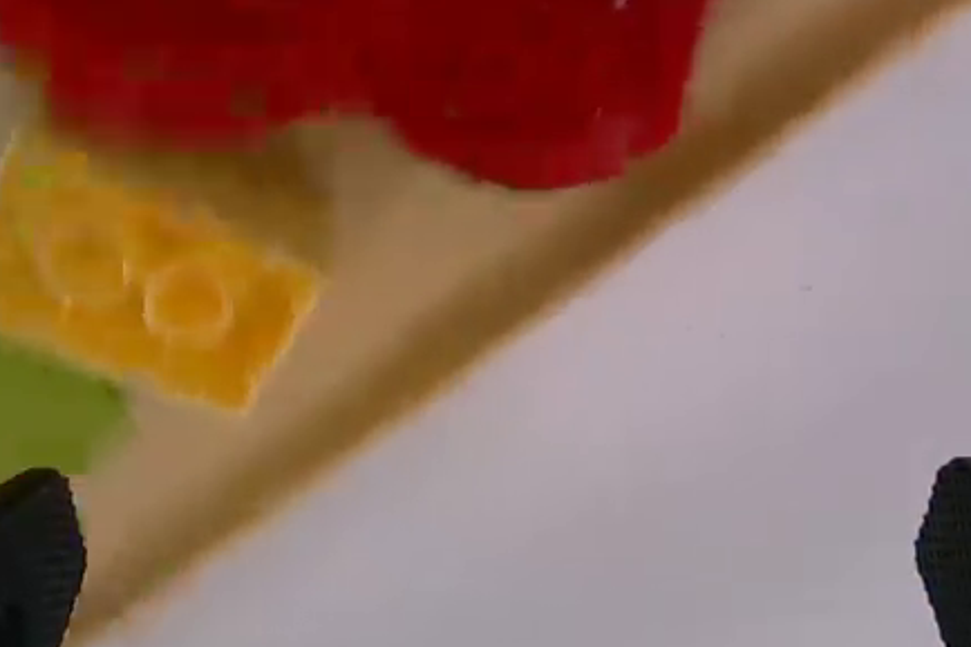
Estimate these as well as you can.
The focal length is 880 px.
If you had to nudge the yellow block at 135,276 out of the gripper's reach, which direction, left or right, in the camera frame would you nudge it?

left

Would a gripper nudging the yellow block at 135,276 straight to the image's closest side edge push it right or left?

left

